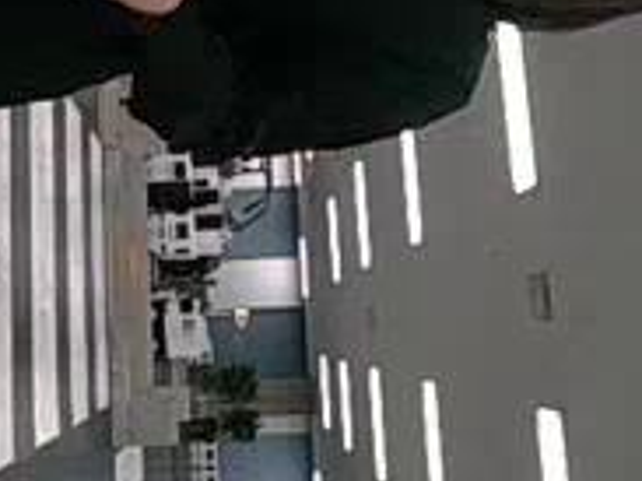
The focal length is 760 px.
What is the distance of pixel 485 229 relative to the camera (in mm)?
5090

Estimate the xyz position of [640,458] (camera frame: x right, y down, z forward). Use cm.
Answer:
(126.7, 88.6, 340.8)

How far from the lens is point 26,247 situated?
12.323 ft

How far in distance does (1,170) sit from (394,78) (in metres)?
3.023

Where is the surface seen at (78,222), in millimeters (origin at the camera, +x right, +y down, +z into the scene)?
(-1730, -125, 5246)

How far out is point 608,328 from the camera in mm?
3615

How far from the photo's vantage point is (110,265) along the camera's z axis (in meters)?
6.528

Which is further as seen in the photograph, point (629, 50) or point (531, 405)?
point (531, 405)

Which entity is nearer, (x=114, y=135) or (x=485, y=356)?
(x=485, y=356)

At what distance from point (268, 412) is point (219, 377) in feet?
2.847

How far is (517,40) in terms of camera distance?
4.395m

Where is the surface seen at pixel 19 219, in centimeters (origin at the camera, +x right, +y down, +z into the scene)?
(-153.1, -10.6, 367.5)

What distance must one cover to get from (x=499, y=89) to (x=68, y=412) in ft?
10.768

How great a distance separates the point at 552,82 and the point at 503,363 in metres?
1.738

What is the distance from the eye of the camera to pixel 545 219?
4214 millimetres

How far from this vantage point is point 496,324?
16.351 ft

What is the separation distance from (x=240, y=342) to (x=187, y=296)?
2.056m

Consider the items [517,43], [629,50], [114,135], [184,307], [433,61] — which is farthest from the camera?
[184,307]

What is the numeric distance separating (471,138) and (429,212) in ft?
3.911

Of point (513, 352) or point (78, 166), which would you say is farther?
point (78, 166)

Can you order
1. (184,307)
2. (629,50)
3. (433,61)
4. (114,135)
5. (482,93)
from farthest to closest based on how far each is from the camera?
(184,307) > (114,135) > (482,93) > (629,50) > (433,61)

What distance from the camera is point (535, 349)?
14.540 ft

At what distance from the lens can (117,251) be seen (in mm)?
6848
